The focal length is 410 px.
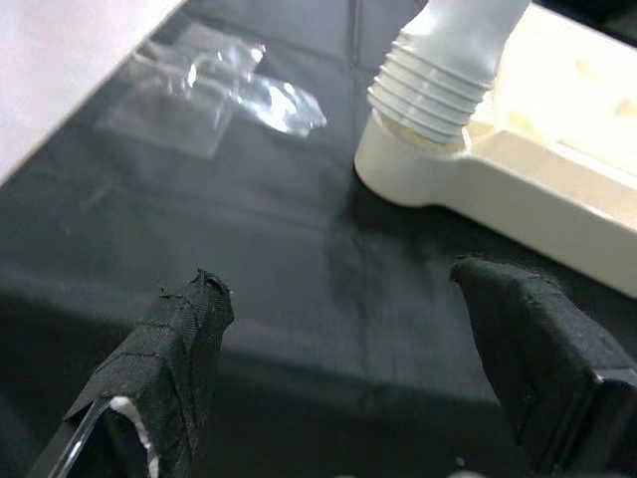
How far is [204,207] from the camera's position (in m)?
0.180

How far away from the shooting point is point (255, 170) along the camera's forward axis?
0.208 meters

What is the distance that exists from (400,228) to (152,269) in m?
0.123

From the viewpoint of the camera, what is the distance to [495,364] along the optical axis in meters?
0.083

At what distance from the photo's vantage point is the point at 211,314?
0.086m

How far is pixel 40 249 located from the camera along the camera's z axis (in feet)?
0.467

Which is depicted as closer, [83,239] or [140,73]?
[83,239]

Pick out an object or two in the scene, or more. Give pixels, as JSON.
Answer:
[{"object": "clear plastic bag", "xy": [240, 91]}]

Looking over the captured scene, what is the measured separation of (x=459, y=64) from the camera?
0.549 ft

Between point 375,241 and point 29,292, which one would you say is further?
point 375,241

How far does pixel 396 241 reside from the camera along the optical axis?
207 millimetres

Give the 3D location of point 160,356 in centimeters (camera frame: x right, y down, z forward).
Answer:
(-2.6, 1.9, 6.5)

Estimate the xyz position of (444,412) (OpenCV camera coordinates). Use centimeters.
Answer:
(4.7, 6.8, 15.8)

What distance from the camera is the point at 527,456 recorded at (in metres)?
0.071

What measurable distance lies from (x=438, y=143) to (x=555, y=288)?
5.04 inches

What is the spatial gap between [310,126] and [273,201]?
0.075 meters

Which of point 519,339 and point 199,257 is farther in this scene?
point 199,257
